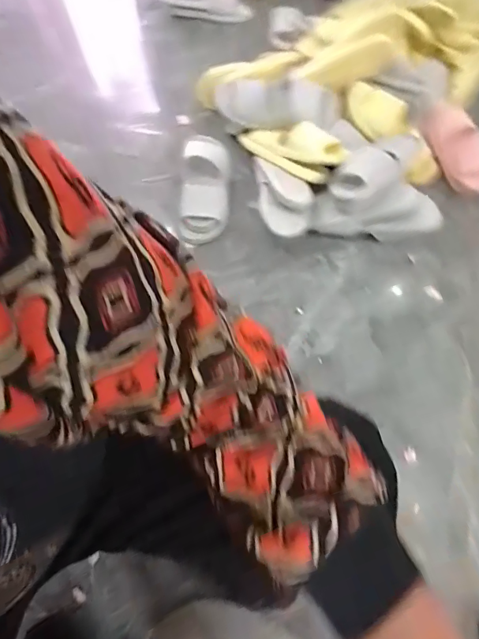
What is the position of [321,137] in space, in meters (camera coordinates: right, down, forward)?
(0.188, -0.409, 0.872)

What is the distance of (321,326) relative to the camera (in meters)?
0.813

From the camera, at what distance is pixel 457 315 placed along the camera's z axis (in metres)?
0.798

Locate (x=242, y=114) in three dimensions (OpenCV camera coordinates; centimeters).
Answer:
(1.3, -51.3, 98.8)

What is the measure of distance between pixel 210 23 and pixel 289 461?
1.481 metres

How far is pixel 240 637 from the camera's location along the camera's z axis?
0.597 metres

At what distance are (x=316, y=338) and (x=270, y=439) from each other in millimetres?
570

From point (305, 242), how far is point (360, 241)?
128mm

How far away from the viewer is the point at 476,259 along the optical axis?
3.025ft

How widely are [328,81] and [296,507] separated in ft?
3.305

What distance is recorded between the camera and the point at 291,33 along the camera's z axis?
113.1 centimetres

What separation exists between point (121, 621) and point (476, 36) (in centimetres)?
154.4

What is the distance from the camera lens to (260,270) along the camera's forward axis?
2.829ft

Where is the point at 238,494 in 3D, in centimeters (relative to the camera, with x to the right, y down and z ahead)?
(0.1, 10.6, 25.0)

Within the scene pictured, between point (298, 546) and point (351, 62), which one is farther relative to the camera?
point (351, 62)

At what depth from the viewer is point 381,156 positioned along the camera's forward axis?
2.712 ft

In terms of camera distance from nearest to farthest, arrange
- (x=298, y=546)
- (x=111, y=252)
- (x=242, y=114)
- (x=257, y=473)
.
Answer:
1. (x=111, y=252)
2. (x=298, y=546)
3. (x=257, y=473)
4. (x=242, y=114)

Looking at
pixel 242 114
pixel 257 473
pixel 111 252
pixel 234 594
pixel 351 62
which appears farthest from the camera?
pixel 242 114

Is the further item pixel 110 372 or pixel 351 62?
pixel 351 62

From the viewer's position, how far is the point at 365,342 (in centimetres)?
79.1

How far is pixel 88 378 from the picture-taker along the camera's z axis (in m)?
0.177

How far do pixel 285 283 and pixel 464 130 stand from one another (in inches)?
23.10
